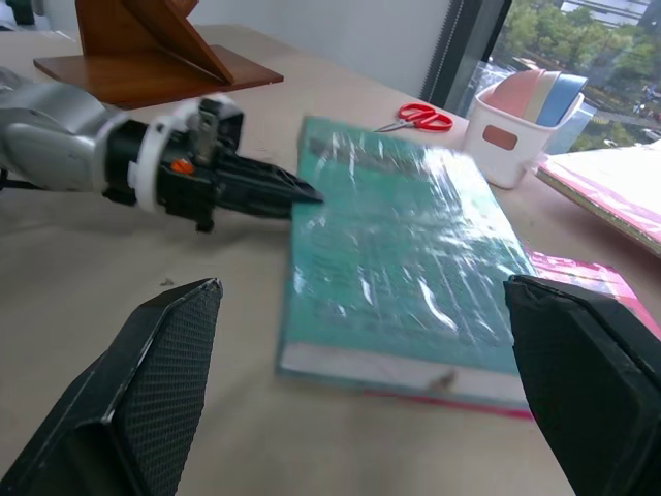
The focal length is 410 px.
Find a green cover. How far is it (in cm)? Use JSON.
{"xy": [407, 253], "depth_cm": 23.6}
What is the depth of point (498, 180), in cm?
48.3
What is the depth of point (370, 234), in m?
0.247
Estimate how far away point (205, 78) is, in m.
0.564
